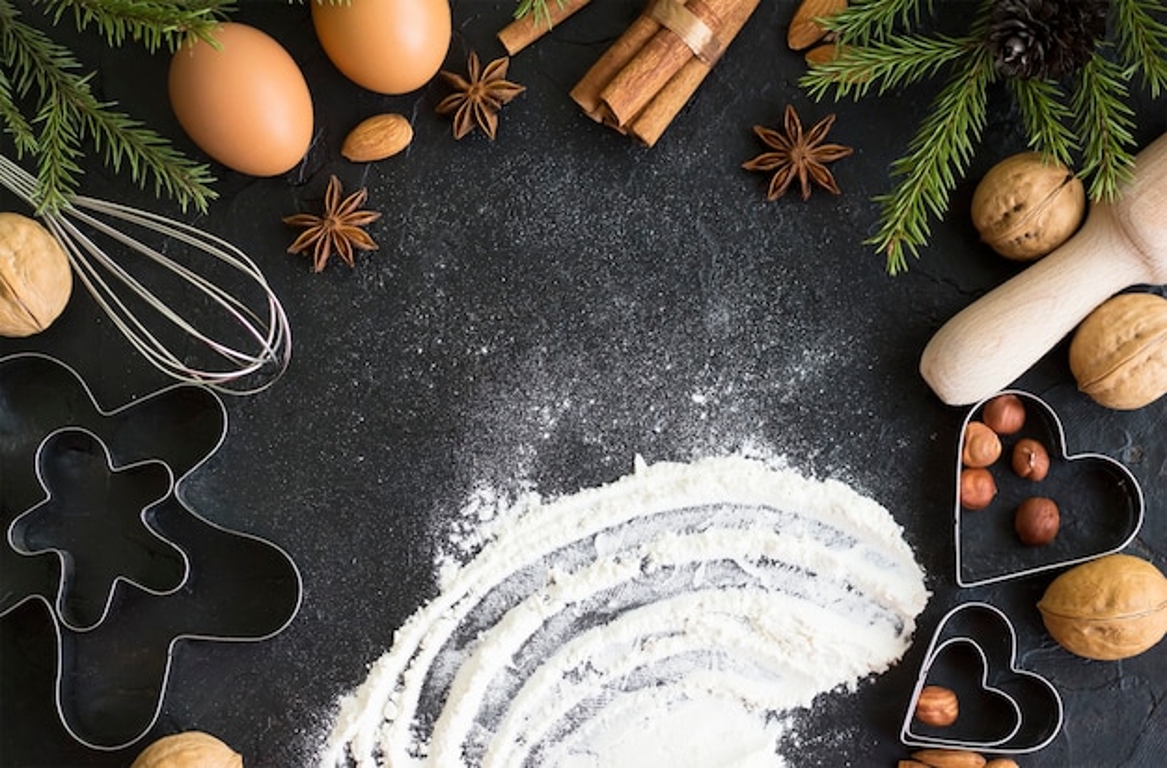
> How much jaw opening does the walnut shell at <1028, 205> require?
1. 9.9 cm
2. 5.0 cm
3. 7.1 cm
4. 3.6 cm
4
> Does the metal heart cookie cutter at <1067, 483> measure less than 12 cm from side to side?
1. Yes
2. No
1
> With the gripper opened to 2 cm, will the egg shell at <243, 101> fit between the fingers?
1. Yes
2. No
2
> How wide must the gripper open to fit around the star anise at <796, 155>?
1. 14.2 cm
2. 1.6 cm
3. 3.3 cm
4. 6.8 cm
3
